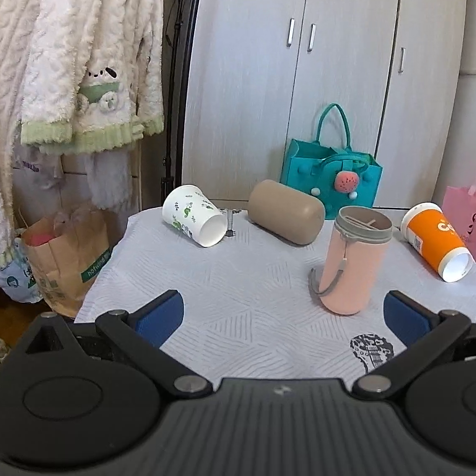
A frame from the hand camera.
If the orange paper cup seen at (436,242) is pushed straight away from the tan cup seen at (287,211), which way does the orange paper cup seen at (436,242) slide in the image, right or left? right
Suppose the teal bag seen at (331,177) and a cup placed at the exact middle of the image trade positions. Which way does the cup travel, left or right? right
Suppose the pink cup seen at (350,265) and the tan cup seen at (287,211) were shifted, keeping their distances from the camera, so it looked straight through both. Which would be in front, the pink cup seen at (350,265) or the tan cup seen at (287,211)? the pink cup
